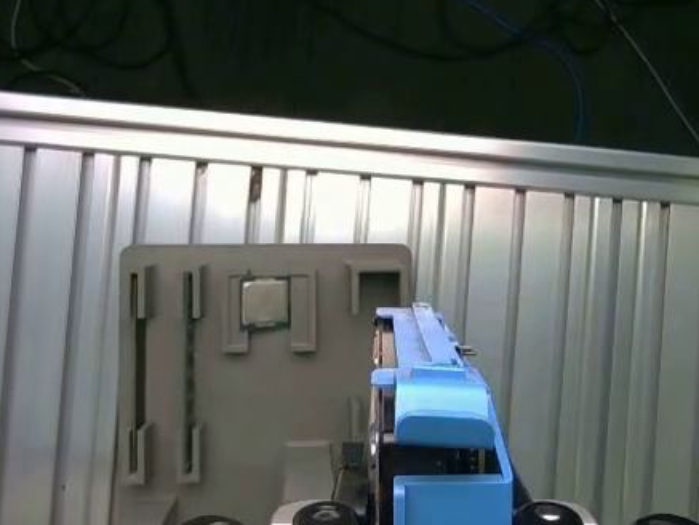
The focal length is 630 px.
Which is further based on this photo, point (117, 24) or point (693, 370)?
point (117, 24)

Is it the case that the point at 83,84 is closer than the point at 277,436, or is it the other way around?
the point at 277,436

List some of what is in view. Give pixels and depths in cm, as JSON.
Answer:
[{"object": "ribbed metal table", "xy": [602, 316], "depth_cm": 47.3}, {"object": "grey holder plate", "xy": [267, 380], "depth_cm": 45.7}, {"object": "disk", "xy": [429, 428], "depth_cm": 12.1}]

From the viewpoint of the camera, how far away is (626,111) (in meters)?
1.28

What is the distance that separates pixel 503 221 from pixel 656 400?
0.18 meters

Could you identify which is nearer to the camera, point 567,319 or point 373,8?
point 567,319

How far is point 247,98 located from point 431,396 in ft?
3.95

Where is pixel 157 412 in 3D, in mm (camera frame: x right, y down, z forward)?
(-132, 103, 452)

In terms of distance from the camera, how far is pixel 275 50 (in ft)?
4.11

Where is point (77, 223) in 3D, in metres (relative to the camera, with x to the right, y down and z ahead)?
(-0.190, -0.028, 0.456)

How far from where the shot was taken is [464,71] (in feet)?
4.15

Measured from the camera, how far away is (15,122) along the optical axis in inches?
17.80

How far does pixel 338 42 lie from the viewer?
125.4 centimetres

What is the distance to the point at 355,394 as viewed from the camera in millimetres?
460

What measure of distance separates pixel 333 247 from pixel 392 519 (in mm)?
343

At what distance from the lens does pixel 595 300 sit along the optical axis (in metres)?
0.47

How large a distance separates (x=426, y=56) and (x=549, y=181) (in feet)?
2.85

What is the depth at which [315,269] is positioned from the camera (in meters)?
0.45
